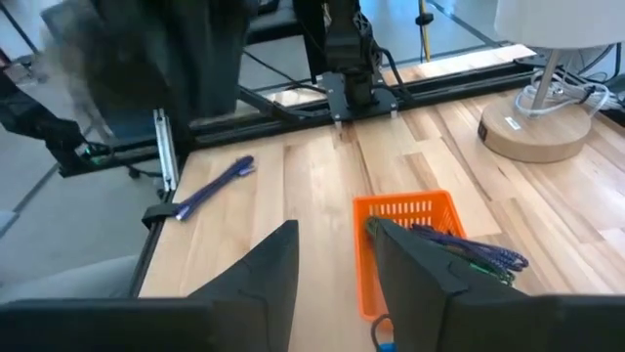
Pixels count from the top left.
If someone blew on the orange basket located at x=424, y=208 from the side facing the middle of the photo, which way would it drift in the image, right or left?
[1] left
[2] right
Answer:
2
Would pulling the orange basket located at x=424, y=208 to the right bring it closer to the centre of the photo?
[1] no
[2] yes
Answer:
1
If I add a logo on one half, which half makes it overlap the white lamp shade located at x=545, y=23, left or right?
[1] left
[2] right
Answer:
2
